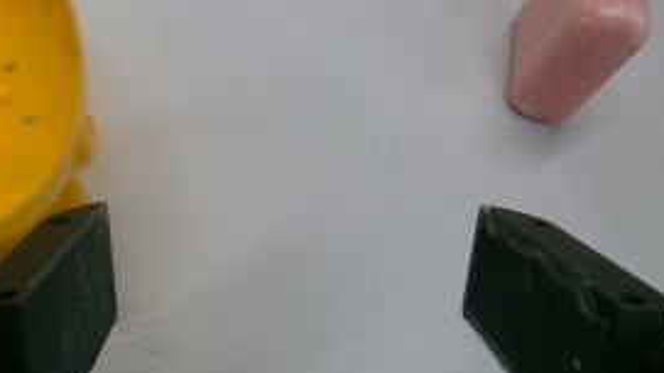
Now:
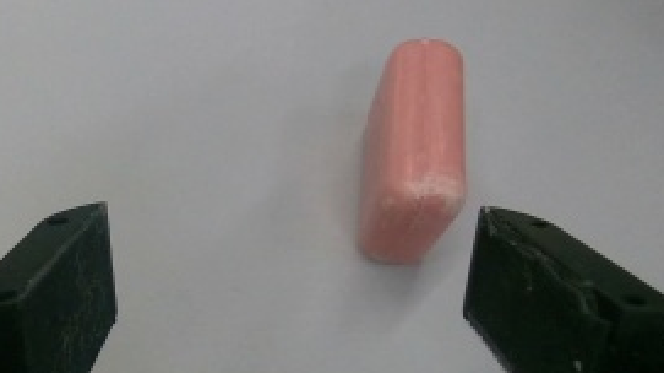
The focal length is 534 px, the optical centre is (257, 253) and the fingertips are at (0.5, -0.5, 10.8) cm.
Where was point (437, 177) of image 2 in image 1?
[630, 5]
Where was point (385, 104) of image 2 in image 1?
out of view
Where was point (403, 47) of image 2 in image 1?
out of view
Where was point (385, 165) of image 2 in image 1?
out of view
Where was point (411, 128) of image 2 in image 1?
out of view
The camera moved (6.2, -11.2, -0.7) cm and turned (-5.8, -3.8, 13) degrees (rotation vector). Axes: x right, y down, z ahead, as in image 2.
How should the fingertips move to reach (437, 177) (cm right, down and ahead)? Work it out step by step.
Same point in image 1: (630, 5)
Lens distortion: small
With the camera's turn undone = (630, 5) rotated by (5.8, 3.8, -13) degrees = (631, -171)
Shift in y = -171 - 177 = -348 px
Pixels from centre = -171 - 253 = -424 px
Depth = (focal length * move down - pixels from centre * move ahead) / shift = (534 * (-11.2) - (-424) * (-0.7)) / (-348) = (-5980.8 - 296.8) / (-348) = -6277.6 / (-348) = 18.0 cm
Right of the camera = (x - centre x) * depth / focal length = (437 - 257) * 18.0 / 534 = 6.1 cm
Down from the camera = (y - centre y) * depth / focal length = (177 - 253) * 18.0 / 534 = -2.6 cm
From the fingertips = (right, down, depth) - fingertips = (6.1, -2.6, 18.0) - (0.5, -0.5, 10.8) = (5.6, -2.1, 7.2) cm
If I closed now, would that point be between the fingertips? no
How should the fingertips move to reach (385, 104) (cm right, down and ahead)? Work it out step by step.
Same point in image 1: out of view, so can't triangulate
Depth by eye ≈ 20.3 cm
Right of the camera = (x - centre x) * depth / focal length = (385 - 257) * 20.3 / 534 = 4.9 cm
Down from the camera = (y - centre y) * depth / focal length = (104 - 253) * 20.3 / 534 = -5.7 cm
From the fingertips = (right, down, depth) - fingertips = (4.9, -5.7, 20.3) - (0.5, -0.5, 10.8) = (4.4, -5.2, 9.5) cm
If I closed now, would that point be between the fingertips? no
